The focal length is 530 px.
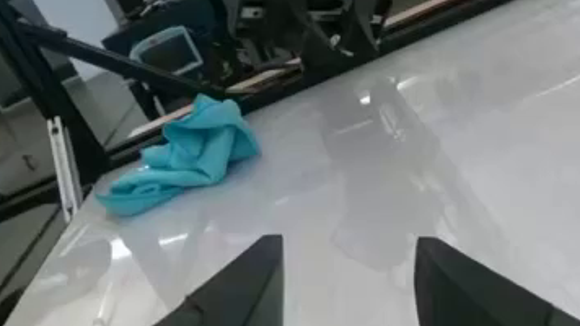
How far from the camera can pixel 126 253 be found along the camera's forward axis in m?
0.522

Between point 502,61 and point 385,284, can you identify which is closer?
point 385,284

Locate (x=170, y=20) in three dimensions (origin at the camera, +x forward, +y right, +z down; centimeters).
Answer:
(264.9, -59.8, -71.2)

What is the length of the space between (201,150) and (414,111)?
0.229 metres

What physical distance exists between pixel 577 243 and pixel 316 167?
0.861 ft

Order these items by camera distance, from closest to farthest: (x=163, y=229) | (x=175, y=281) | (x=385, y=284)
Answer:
(x=385, y=284)
(x=175, y=281)
(x=163, y=229)

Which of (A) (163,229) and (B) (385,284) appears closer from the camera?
(B) (385,284)

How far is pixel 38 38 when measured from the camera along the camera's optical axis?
2.269ft

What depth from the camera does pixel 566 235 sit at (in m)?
0.300

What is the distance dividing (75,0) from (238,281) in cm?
510.4

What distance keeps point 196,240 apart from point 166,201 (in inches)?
5.06

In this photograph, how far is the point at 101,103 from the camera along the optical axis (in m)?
4.711

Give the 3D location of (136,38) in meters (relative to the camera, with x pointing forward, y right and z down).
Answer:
(2.684, -0.778, -0.630)

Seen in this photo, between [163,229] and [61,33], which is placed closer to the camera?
[163,229]

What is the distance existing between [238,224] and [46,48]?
1.374 feet

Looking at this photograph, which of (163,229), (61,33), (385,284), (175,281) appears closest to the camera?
(385,284)

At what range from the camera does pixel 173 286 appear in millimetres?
432

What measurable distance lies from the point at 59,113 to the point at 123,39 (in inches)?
82.65

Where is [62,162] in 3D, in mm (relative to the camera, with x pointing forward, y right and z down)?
(709, -303, -1)

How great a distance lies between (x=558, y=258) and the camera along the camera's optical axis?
288 millimetres

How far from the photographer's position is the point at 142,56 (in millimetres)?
2634

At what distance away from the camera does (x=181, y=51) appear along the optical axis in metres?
2.665

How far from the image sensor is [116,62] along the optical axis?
0.712 meters
